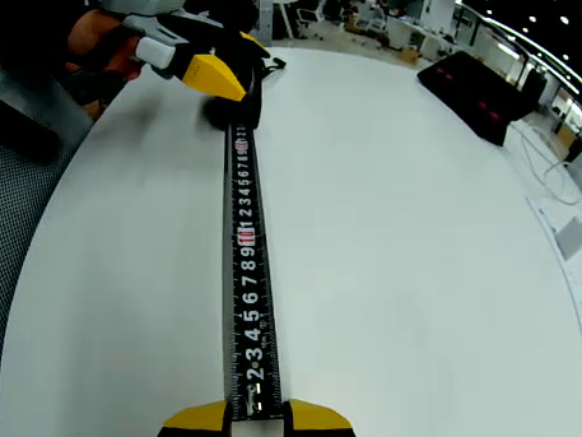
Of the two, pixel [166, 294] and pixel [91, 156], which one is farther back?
pixel [91, 156]
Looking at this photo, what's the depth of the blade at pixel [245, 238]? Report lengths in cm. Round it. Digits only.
15
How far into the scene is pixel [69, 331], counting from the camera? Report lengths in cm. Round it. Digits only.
12
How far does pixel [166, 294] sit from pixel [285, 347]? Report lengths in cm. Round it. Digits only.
8
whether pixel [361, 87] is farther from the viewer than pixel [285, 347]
yes
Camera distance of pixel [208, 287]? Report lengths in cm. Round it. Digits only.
15
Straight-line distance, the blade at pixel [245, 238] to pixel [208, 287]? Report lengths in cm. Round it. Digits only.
4
